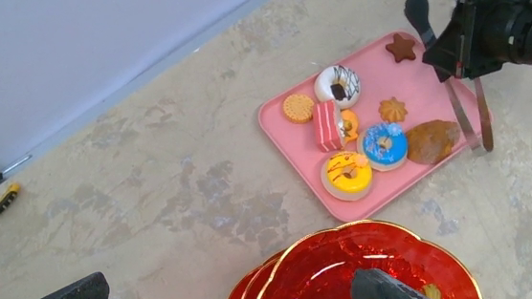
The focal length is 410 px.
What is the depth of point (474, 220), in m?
0.562
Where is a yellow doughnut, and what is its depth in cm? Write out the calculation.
Position in the image: (346, 173)
Edges: (321, 176), (372, 176)
Apparent size = 372 − 321 = 51 px
Physical size ≈ 6.8 cm
Depth = focal length × physical size / apparent size = 410 × 6.8 / 51 = 54.7 cm
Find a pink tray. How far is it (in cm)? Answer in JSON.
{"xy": [406, 79], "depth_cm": 63.8}
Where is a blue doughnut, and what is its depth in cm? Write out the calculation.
Position in the image: (386, 154)
Edges: (374, 125), (394, 166)
Apparent size = √((394 − 374)² + (166 − 125)²) = 46 px
Physical size ≈ 6.3 cm
Depth = focal length × physical size / apparent size = 410 × 6.3 / 46 = 56.2 cm
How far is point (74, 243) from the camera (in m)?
0.522
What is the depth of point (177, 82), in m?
0.618
